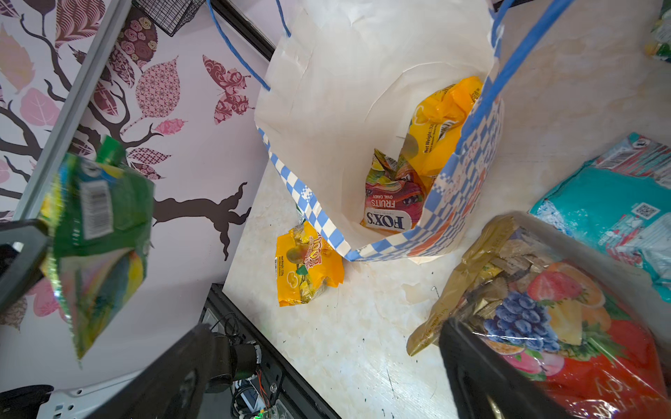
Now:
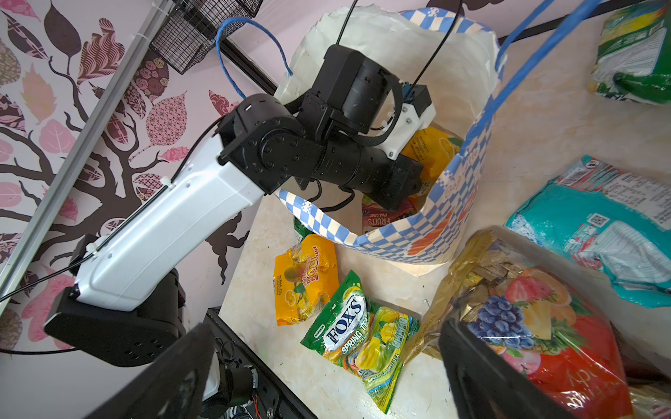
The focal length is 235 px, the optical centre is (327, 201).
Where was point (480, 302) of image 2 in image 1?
[498, 297]
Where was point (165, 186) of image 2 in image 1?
moved
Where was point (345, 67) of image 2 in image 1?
moved
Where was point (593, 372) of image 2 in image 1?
[628, 384]
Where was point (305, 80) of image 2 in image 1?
[304, 42]
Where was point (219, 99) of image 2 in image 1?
[214, 66]
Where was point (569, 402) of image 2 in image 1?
[595, 412]
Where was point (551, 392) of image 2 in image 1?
[573, 398]
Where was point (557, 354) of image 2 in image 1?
[585, 361]
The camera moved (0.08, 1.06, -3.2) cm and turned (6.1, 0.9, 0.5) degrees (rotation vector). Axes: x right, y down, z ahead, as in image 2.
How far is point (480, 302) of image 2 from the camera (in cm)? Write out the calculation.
Same point in image 1: (498, 297)
Lens distortion: small
With the camera's turn undone = (498, 297) rotated by (-6.1, -0.9, -0.5) degrees = (502, 325)
Parallax in y = 325 - 302 = 23 px
Pixels from centre = 325 - 201 = 124 px
Depth = (focal length * move down - pixels from centre * move ahead) / parallax = (235 * 1.06 - 124 * (-3.2)) / 23 = (249.1 - (-396.8)) / 23 = 645.9 / 23 = 28.1 cm
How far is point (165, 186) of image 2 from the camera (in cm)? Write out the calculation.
Same point in image 1: it moved, so can't triangulate
Estimated depth: about 23.3 cm
